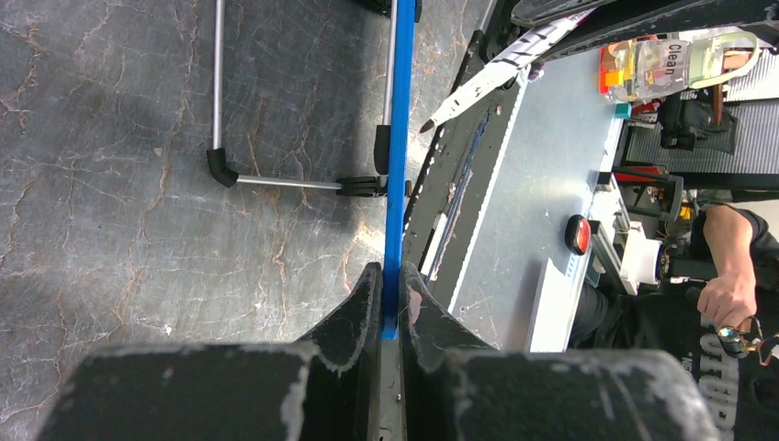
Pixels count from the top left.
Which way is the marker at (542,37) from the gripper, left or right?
Right for the marker at (542,37).
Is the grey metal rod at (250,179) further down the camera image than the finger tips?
No.
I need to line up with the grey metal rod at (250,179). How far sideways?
94 mm to the left to line up with the grey metal rod at (250,179).
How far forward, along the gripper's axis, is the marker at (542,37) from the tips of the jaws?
Looks like 68 mm.
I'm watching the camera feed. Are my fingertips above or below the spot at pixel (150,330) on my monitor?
In the image, the fingertips are above the spot at pixel (150,330).
